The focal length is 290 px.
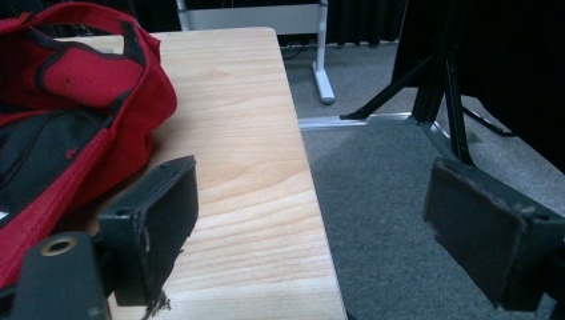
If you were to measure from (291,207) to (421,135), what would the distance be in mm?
1258

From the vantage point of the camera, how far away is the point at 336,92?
160.1 cm

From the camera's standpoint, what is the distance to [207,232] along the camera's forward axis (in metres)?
0.15

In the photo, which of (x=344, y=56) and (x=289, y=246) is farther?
(x=344, y=56)

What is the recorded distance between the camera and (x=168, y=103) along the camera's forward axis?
19.4cm

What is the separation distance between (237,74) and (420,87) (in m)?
1.16

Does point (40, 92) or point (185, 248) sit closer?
point (185, 248)

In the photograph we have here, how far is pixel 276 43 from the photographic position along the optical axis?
15.65 inches

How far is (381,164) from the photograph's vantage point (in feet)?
3.68

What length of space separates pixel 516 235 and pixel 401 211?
0.95 meters

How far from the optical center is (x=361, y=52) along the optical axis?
2.05 meters

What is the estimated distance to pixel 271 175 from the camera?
190mm

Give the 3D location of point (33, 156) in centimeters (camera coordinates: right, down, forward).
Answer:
(-17.2, -0.2, 20.0)

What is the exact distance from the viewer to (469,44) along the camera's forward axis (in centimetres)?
107.3

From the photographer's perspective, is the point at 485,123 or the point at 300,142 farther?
the point at 485,123

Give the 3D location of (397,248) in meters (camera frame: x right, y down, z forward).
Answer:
(0.334, 0.257, 0.833)

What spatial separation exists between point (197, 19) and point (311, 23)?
618mm

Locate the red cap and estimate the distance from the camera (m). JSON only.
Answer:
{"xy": [65, 100], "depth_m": 0.240}
